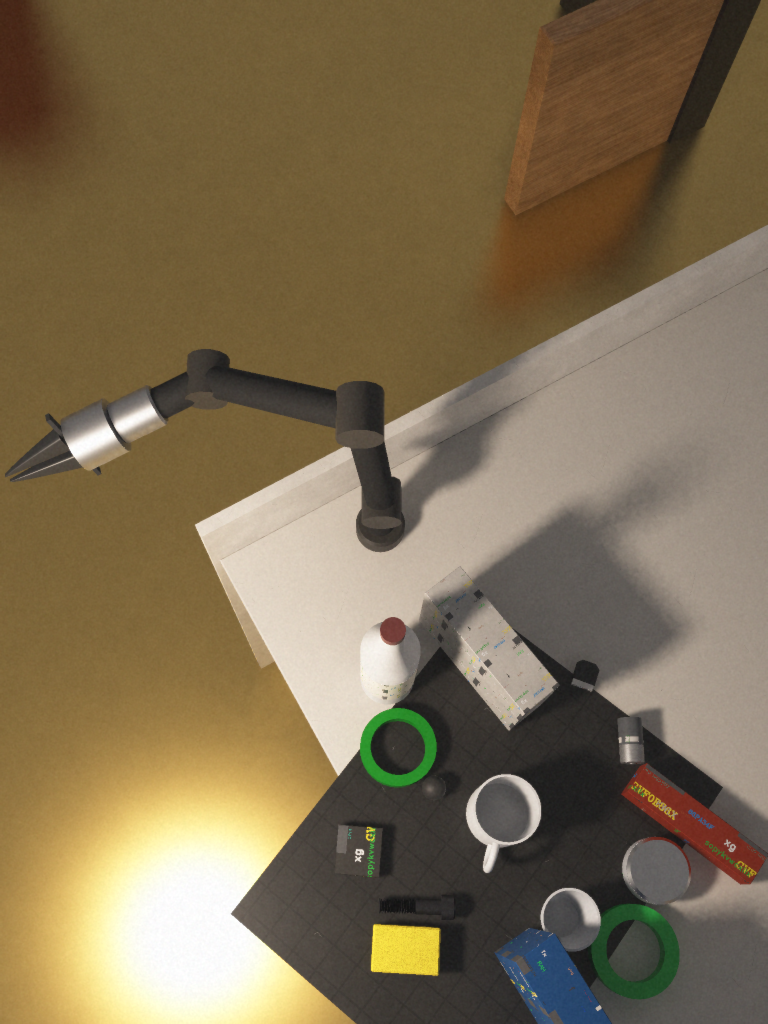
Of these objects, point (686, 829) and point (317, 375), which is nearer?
point (686, 829)

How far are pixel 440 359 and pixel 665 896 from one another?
1.490 metres

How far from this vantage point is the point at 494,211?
2.746 meters

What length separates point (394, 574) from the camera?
159.0cm

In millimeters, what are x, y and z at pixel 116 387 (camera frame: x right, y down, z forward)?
(-632, -294, 2566)

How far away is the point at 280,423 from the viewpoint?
2.544 m

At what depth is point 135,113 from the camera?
9.262 feet

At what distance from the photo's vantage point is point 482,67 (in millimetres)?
2893

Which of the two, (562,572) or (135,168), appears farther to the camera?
(135,168)

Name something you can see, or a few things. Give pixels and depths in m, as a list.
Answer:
- can [656, 870]: 1.427 m

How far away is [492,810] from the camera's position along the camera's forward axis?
1.478m

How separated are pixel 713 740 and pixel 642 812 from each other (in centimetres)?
14.5

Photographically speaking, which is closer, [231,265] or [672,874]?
[672,874]

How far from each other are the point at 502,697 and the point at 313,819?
0.310 metres

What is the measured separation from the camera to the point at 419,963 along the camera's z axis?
4.532 ft

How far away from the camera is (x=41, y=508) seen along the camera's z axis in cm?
246.3

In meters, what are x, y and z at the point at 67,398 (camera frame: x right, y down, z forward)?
(-0.744, -0.267, 2.554)

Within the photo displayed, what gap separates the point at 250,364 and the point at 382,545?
1143 millimetres
